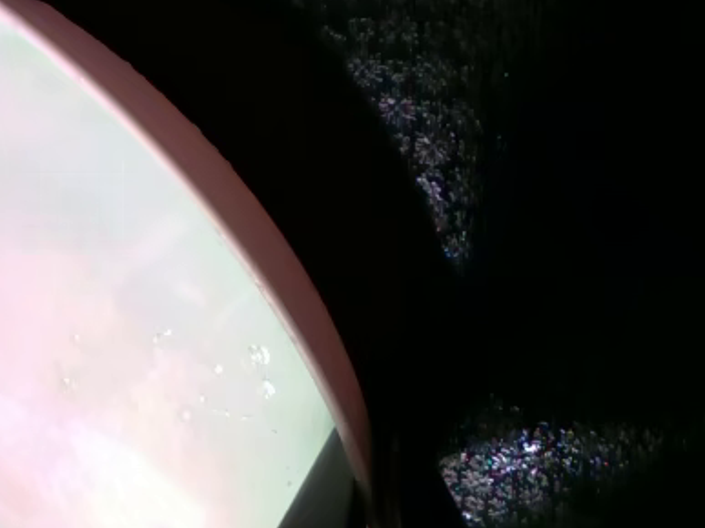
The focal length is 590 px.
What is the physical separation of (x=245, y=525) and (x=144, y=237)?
0.06 meters

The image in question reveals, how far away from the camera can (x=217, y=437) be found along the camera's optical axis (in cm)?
11.3

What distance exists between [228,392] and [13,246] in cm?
5.0

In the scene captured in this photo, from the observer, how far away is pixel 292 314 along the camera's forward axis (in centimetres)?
8.4

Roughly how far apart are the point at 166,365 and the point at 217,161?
0.144 ft

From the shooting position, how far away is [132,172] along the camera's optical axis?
0.10 meters

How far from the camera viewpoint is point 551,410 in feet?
0.29

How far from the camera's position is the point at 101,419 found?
0.411ft

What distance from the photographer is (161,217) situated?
9.7 cm

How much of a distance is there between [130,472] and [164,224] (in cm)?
6.2

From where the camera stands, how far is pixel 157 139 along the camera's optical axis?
0.08 m

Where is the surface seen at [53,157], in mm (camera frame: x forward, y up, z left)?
(100, 18, 50)

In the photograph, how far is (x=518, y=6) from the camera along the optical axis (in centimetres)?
6.8

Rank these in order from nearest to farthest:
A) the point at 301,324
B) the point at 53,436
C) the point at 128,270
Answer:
the point at 301,324, the point at 128,270, the point at 53,436

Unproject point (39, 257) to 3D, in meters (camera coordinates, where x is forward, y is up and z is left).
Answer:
(0.112, 0.001, 0.059)

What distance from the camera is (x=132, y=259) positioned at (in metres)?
0.10

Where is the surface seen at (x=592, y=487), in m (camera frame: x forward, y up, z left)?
(0.094, -0.036, -0.038)

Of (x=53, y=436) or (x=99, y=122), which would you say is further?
(x=53, y=436)

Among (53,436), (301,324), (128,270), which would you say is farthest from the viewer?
(53,436)

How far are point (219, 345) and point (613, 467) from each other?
67mm

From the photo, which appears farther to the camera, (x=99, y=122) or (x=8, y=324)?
(x=8, y=324)

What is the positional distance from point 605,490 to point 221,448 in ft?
0.22

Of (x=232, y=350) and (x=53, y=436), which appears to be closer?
(x=232, y=350)
